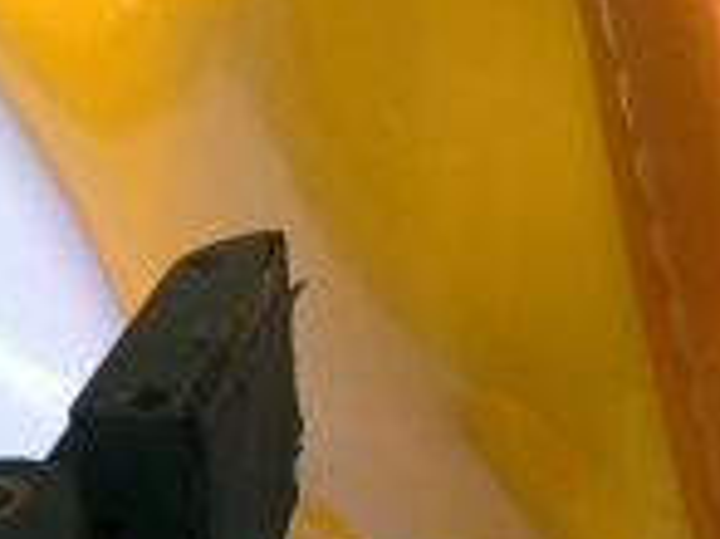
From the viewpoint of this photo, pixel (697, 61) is 8 cm away.
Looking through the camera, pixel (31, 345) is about 24 cm away.
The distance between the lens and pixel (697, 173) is 9 cm.
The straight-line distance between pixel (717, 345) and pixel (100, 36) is 16 cm.
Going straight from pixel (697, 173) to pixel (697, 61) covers 1 cm.
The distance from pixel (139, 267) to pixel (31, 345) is 3 cm.
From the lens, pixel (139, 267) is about 23 cm away.
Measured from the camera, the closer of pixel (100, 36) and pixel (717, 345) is pixel (717, 345).
